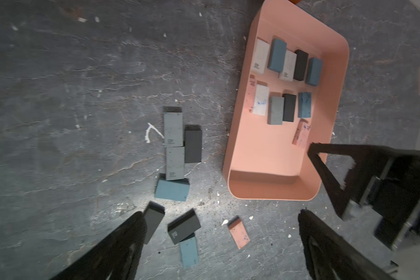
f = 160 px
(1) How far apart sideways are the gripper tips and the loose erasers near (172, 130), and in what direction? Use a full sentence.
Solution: Measured sideways from the fingers, the position of the loose erasers near (172, 130) is 68 millimetres left.
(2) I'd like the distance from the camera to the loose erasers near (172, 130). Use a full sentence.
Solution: From the lens, the loose erasers near (172, 130) is about 211 millimetres away.
